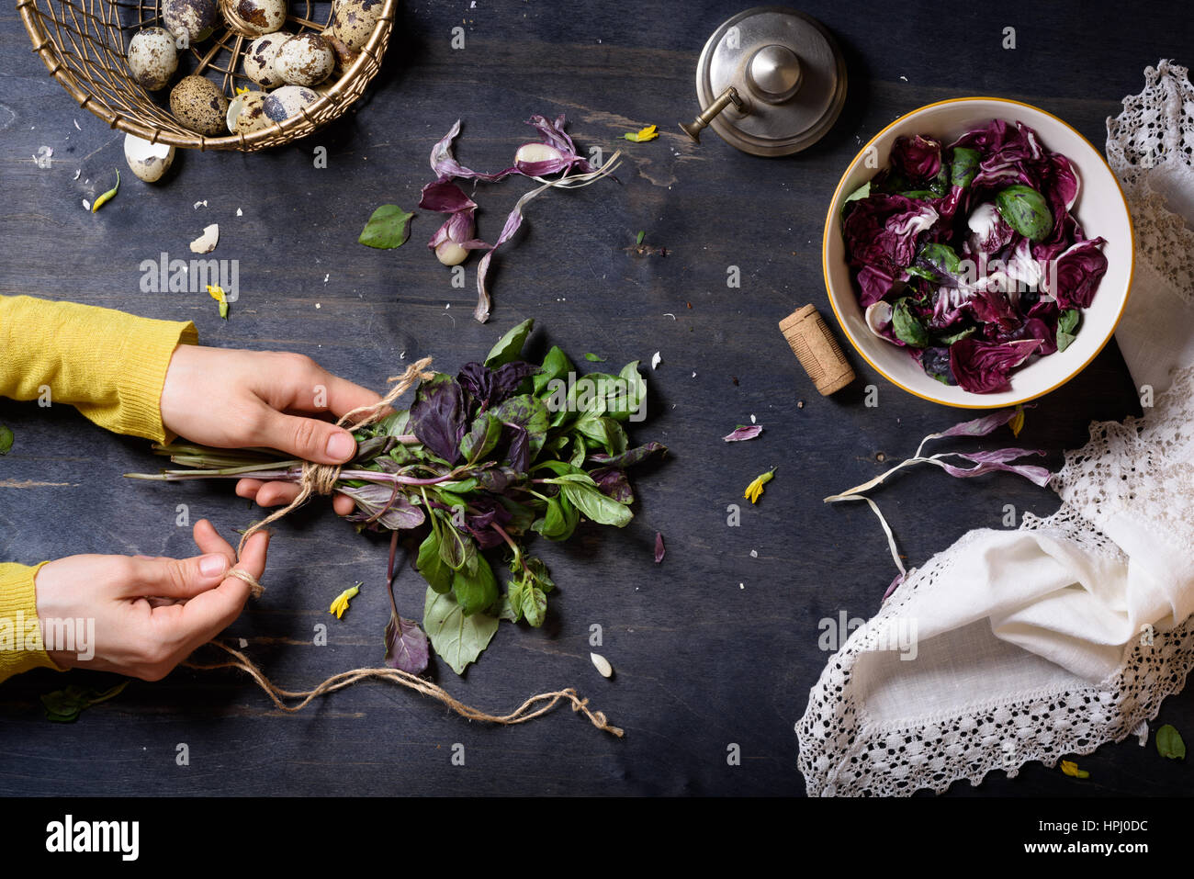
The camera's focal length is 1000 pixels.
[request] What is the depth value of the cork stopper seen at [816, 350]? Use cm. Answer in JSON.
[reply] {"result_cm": 51.2}
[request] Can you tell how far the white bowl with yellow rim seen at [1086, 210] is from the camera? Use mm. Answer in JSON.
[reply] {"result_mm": 479}
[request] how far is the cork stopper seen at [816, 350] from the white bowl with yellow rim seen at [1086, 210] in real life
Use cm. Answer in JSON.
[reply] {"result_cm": 14.2}
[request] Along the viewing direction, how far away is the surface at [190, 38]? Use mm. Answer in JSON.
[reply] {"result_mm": 521}
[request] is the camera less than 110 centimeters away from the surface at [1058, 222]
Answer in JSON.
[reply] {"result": true}
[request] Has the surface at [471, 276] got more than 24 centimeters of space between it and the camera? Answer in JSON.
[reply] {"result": true}
